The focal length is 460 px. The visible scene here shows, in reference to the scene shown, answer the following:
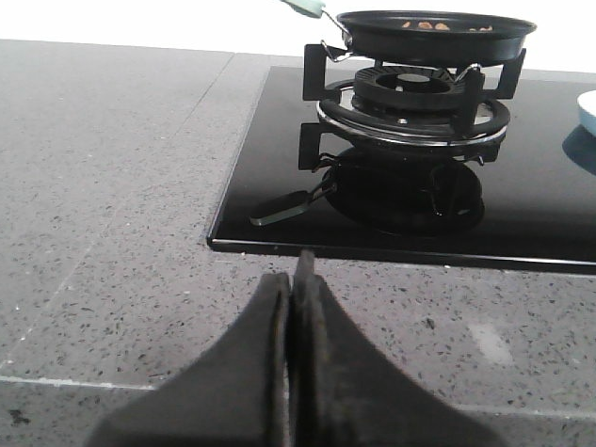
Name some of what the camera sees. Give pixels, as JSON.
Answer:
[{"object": "pale handle", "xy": [301, 6]}]

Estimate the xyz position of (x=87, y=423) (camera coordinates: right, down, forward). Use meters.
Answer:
(-0.072, 0.068, 0.162)

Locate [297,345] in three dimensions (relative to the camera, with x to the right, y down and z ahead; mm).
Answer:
(0, 27, 105)

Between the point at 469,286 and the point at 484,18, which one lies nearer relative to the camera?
the point at 469,286

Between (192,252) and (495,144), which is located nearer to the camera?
(192,252)

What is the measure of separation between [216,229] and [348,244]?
0.074 m

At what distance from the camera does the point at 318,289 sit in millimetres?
111

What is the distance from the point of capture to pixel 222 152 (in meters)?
0.360

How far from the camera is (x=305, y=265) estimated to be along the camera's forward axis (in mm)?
133

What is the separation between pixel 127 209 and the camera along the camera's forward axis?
0.278m

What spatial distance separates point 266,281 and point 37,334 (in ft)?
0.409

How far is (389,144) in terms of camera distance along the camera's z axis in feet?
1.223

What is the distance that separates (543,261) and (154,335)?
19.8 centimetres

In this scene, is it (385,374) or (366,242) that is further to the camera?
(366,242)

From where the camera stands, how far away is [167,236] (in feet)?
0.836

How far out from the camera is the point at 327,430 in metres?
0.062

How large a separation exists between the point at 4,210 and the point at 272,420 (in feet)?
0.887

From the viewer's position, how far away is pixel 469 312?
0.214m
